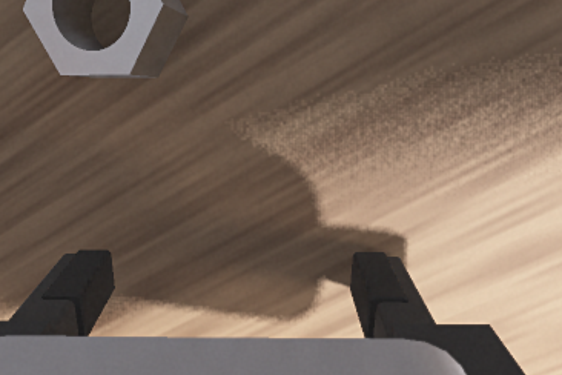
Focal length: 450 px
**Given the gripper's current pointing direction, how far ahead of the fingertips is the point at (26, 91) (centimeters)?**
3.5

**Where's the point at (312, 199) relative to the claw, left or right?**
right

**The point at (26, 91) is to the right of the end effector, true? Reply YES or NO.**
NO

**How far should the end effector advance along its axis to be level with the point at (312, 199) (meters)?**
0.010

